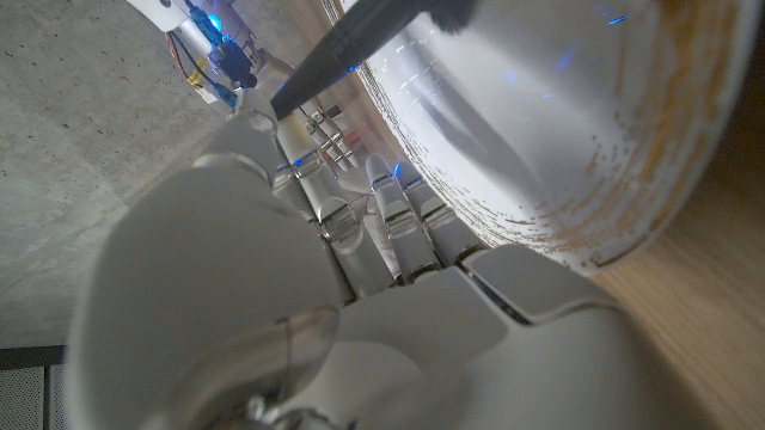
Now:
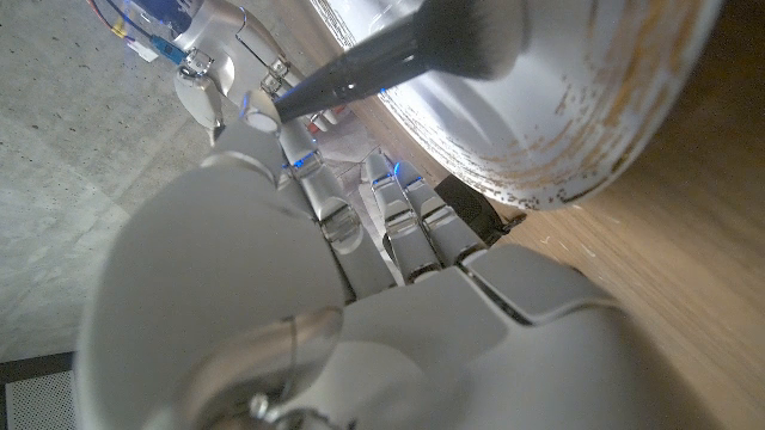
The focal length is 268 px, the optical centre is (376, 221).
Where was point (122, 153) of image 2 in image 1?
[141, 158]
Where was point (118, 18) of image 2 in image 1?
[194, 70]
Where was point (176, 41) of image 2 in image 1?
[236, 90]
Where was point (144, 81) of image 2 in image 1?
[175, 96]
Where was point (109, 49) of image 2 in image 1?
[150, 66]
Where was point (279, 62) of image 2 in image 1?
[316, 113]
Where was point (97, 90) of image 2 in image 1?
[131, 99]
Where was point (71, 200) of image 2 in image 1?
[82, 195]
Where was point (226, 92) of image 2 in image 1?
hidden
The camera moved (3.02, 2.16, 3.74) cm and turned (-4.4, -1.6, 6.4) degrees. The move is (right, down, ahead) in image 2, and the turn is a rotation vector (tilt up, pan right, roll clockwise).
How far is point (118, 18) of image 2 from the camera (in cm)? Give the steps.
Match in image 1: (194, 70)
Lens distortion: small, but non-square pixels can throw off triangulation
Depth: about 24.1 cm
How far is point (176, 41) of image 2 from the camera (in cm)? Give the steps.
Match in image 1: (236, 90)
Lens distortion: small, but non-square pixels can throw off triangulation
Depth: about 26.7 cm
